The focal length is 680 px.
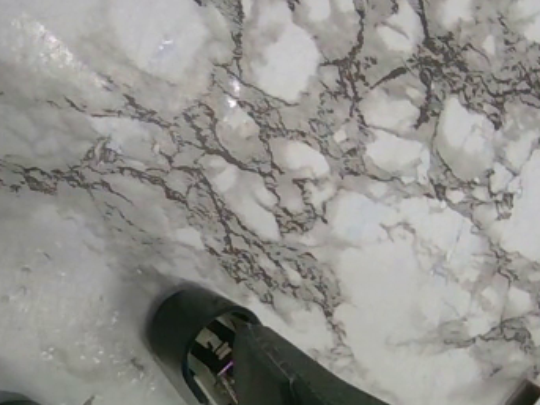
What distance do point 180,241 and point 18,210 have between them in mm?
52

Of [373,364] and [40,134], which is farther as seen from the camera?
[373,364]

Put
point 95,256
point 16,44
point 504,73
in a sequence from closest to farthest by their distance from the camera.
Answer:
1. point 16,44
2. point 95,256
3. point 504,73

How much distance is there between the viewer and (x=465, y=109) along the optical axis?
0.857ft

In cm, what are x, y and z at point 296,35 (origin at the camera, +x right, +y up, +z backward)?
(0.6, 4.8, -20.5)

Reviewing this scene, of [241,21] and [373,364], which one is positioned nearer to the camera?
[241,21]

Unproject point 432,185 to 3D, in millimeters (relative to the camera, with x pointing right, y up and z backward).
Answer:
(56, 6, -263)

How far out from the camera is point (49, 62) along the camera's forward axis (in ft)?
0.527

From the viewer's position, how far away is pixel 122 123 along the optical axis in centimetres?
17.8

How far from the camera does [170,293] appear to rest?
0.671 feet

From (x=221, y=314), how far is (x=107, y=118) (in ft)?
0.203

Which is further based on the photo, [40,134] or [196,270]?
[196,270]

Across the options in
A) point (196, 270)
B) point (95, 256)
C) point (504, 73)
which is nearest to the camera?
point (95, 256)

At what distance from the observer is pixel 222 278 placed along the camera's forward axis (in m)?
0.216

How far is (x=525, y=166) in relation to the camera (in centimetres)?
29.4

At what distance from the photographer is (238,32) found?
0.192m

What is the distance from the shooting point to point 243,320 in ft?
0.632

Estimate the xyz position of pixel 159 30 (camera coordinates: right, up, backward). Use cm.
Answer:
(-2.9, 4.4, -17.7)

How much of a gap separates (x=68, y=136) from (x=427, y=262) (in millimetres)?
158

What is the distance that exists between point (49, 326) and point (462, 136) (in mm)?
163

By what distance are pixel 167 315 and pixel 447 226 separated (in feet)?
0.414

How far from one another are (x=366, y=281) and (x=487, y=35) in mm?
93

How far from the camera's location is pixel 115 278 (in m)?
0.191
